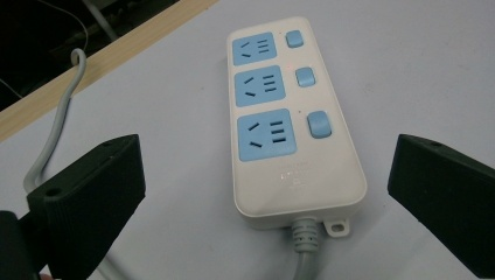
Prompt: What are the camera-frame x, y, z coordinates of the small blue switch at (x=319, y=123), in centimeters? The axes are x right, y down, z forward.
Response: (4.3, -1.0, 15.1)

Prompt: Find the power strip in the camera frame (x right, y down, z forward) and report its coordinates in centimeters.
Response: (2.8, 2.2, 13.7)

